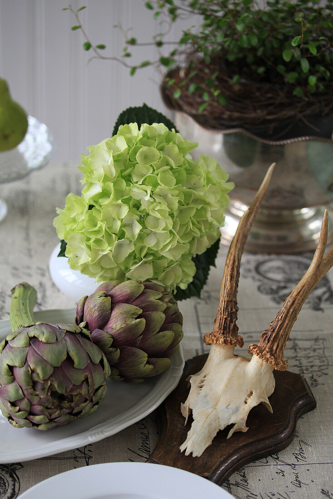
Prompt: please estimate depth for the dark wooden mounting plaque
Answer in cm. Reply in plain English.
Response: In camera coordinates, the dark wooden mounting plaque has a depth of 58.8 centimetres.

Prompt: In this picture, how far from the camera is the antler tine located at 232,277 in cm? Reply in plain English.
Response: The range from the camera to the antler tine located at 232,277 is 64.6 centimetres.

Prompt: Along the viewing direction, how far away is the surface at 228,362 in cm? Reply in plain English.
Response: From the viewpoint of this photo, the surface at 228,362 is 62.0 centimetres away.

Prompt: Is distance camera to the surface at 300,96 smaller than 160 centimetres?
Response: yes

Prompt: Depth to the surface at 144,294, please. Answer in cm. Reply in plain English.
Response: The surface at 144,294 appears at a camera distance of 61.8 centimetres.

